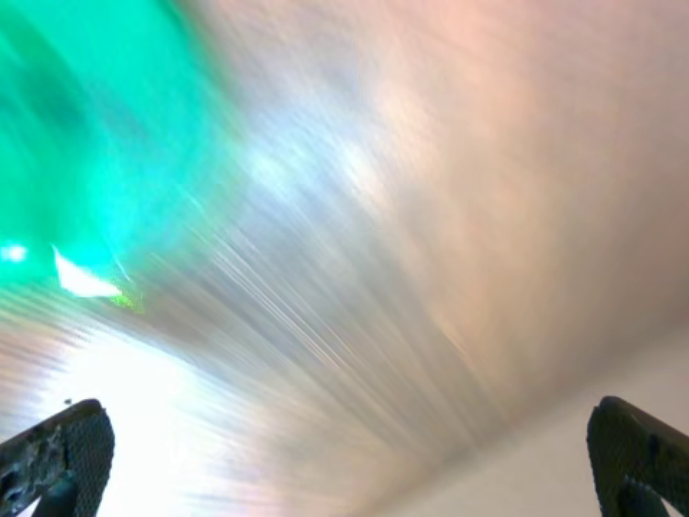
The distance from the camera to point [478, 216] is 0.26 meters.
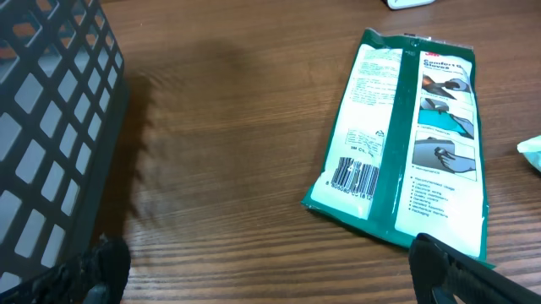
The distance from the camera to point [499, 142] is 0.26 meters.
